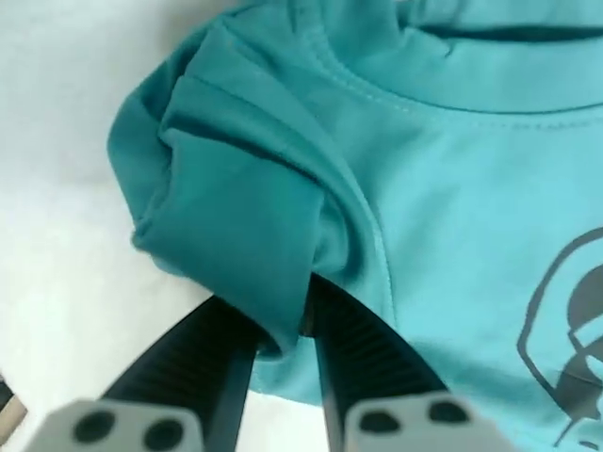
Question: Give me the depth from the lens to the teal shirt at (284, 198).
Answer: Around 12.4 cm.

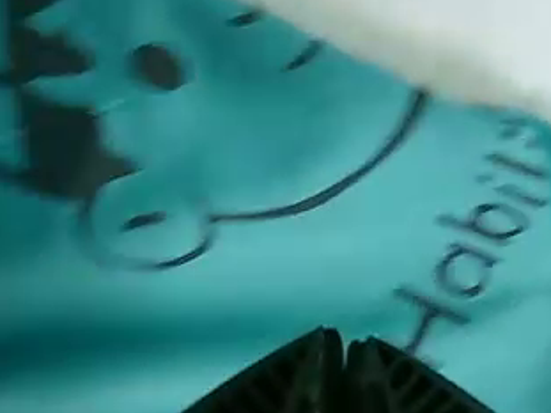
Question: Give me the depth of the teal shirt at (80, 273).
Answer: Around 18.6 cm.

